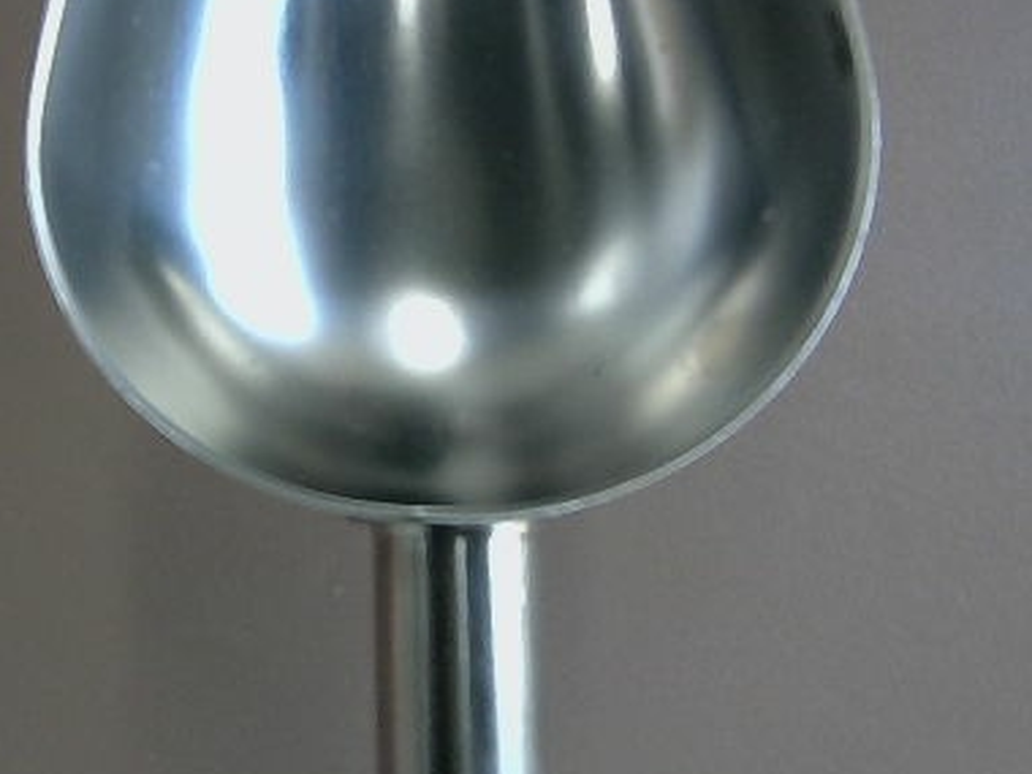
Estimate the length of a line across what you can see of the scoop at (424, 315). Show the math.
Physical size ~ 8.9 cm
Edge pixels: (69, 315), (829, 315)
Apparent size = 829 - 69 = 760 px
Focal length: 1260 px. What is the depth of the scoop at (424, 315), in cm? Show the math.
Distance from the camera = focal length * physical size / apparent size = 1260 * 8.9 / 760 = 14.8 cm
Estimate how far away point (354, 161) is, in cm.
14.4
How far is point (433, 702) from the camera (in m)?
0.109
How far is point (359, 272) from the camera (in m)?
0.141
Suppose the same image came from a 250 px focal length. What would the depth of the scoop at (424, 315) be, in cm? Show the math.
Distance from the camera = focal length * physical size / apparent size = 250 * 8.9 / 760 = 2.9 cm
